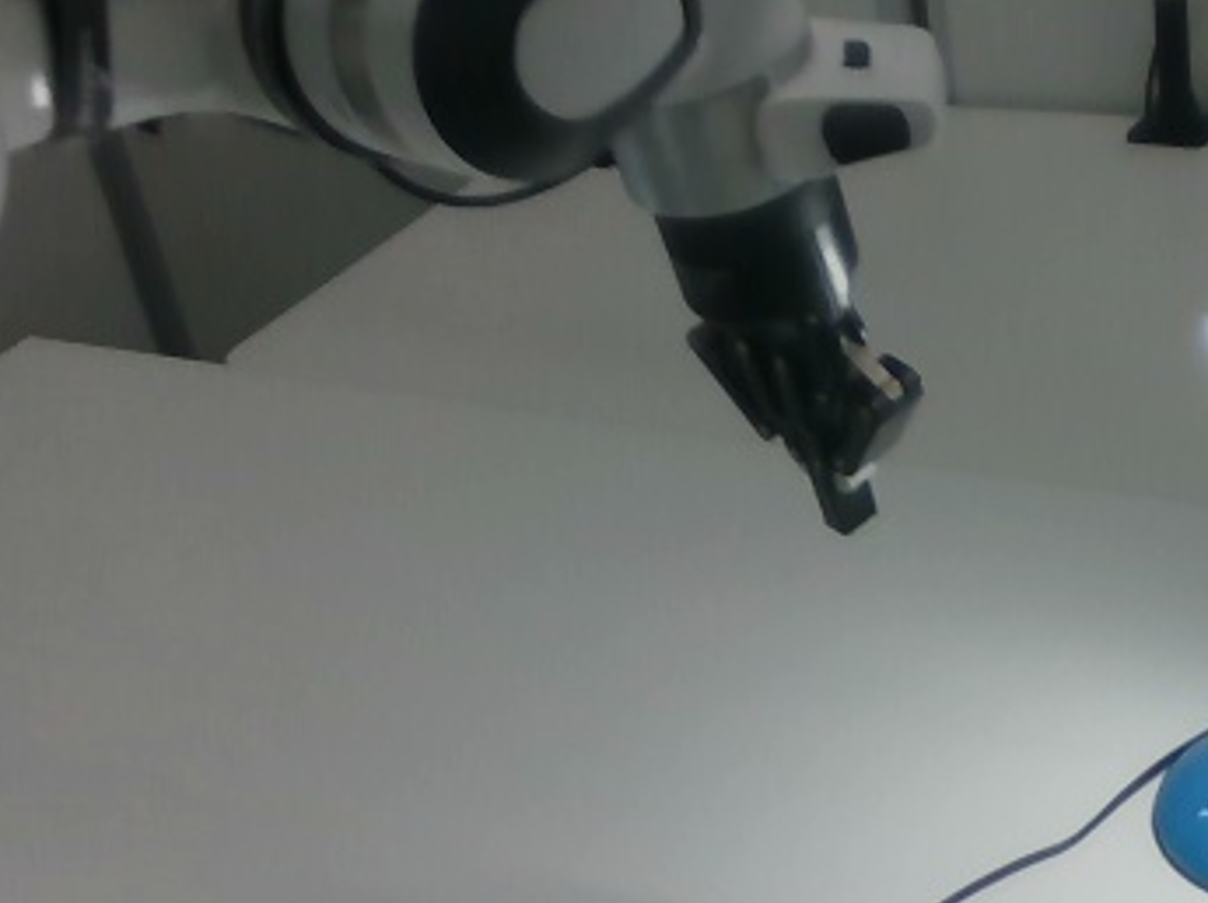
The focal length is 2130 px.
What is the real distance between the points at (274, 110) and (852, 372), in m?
0.242
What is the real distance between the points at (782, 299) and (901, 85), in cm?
9.8
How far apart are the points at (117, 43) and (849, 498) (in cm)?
35.1
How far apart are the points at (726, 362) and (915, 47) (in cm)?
17.6
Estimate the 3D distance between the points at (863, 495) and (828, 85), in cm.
20.4
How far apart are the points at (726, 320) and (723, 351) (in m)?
0.076
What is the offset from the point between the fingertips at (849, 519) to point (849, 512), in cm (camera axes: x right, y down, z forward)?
0.0, -0.3, -1.8
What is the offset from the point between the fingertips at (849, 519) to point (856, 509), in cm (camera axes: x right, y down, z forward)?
0.3, -0.4, -1.9
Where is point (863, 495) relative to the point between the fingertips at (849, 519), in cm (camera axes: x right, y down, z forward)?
0.6, -1.0, -1.9
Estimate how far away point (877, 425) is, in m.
0.852
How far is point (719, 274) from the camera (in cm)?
82.3
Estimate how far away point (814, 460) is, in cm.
90.4
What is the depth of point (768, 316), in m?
0.832
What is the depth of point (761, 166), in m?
0.789
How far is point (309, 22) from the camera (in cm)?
71.0
